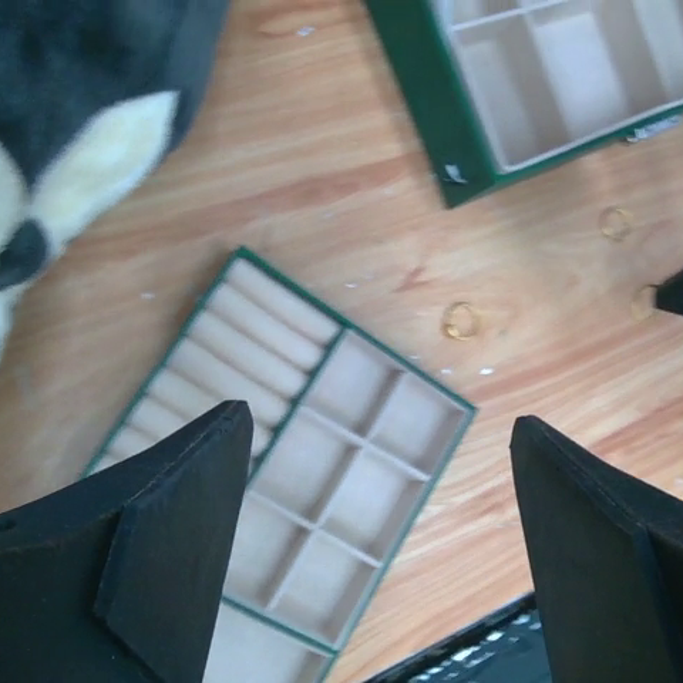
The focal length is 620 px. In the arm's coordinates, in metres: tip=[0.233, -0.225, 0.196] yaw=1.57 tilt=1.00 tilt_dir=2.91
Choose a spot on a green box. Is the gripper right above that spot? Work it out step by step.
Green box: pixel (537, 78)
Spot straight below the gripper: (268, 411)
Gap right in the image ~ 0.145 m
Gap up in the image ~ 0.195 m
Image right, in the arm's axes = (cos(yaw), sin(yaw)) = (cos(1.57), sin(1.57)) = (0.001, 1.000)
Image up, in the arm's axes = (-sin(yaw), cos(yaw)) = (-1.000, 0.001)
Move = gap right * image right + gap up * image up = 0.145 * (0.001, 1.000) + 0.195 * (-1.000, 0.001) = (-0.195, 0.145) m
New position = tip + move = (0.233, -0.225) + (-0.195, 0.145) = (0.038, -0.080) m
Length of the move = sqrt((-0.195)**2 + 0.145**2) = 0.243 m
Lined up (within 0.02 m)? 0.243 >= 0.02, so no
